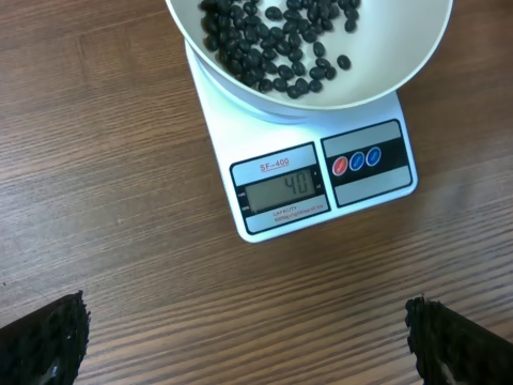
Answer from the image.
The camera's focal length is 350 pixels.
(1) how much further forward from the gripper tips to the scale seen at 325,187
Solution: about 6.8 inches
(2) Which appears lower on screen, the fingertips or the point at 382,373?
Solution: the point at 382,373
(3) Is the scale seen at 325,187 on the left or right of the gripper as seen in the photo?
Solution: right
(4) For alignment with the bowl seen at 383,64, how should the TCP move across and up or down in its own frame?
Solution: right by 3.3 inches, then up by 1.9 inches
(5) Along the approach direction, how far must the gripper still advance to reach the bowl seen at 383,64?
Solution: about 6.7 inches
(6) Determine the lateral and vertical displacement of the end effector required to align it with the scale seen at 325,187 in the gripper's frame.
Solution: right by 2.1 inches, then down by 1.6 inches
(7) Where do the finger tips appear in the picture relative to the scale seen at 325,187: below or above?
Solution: below
